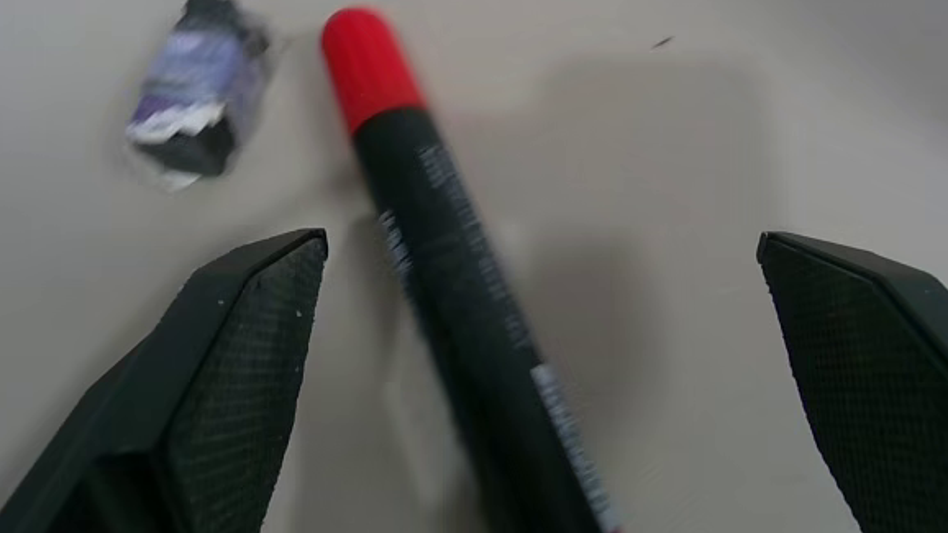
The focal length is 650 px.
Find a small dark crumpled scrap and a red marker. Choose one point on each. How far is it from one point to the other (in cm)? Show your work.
Small dark crumpled scrap: pixel (202, 109), depth: about 11.7 cm
Red marker: pixel (464, 297), depth: about 10.4 cm
Difference in the image plane: about 5.9 cm
Depth difference = 11.7 - 10.4 = 1.3 cm
Total distance = sqrt(difference in the image plane^2 + depth difference^2) = sqrt(5.9^2 + 1.3^2) = 6.0 cm
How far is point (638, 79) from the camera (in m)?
0.14
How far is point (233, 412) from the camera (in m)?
0.07
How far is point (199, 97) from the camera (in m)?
0.12
